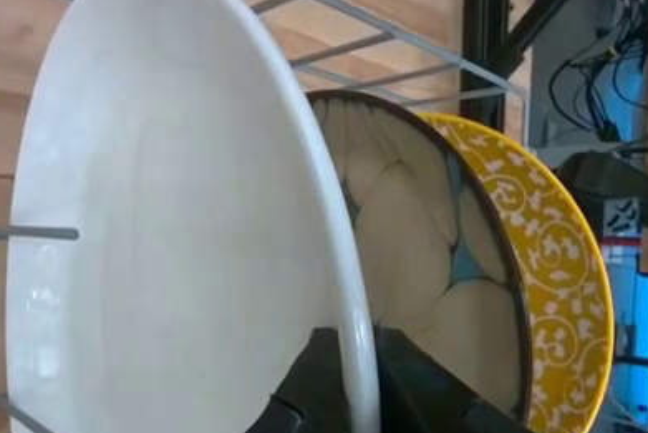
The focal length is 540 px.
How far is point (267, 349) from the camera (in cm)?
14.5
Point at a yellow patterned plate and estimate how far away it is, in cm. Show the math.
Location: (547, 229)
Endpoints: (492, 129), (593, 421)
Span in the image = √((593 - 492)² + (421 - 129)²) = 309 px
True span ≈ 14.0 cm
Depth = focal length · true span / span in the image = 540 · 14.0 / 309 = 24.5 cm
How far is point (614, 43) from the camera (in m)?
1.792
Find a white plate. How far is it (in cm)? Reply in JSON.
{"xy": [168, 309], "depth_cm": 17.8}
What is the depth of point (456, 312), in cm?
20.3
